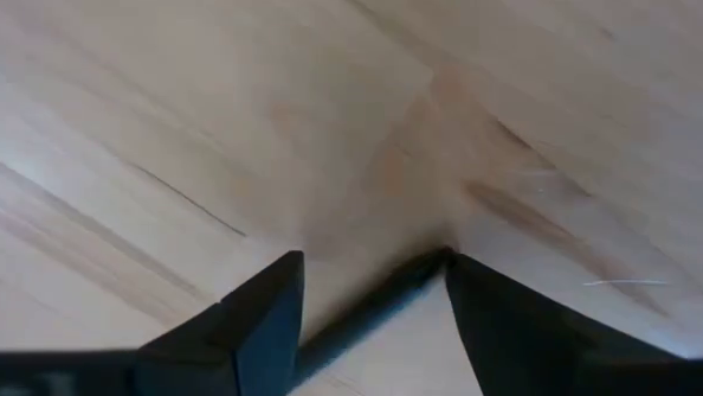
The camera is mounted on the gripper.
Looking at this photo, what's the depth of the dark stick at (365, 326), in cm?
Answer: 11.9 cm
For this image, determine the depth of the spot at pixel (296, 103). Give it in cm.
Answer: 9.4 cm
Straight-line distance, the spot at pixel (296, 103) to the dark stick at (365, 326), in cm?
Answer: 7.0 cm
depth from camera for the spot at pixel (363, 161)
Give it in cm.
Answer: 9.8 cm
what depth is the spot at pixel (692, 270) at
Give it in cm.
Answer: 10.1 cm
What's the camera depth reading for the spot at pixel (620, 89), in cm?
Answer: 8.4 cm
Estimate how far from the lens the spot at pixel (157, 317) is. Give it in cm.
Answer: 13.6 cm
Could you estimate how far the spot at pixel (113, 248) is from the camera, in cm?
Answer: 12.3 cm
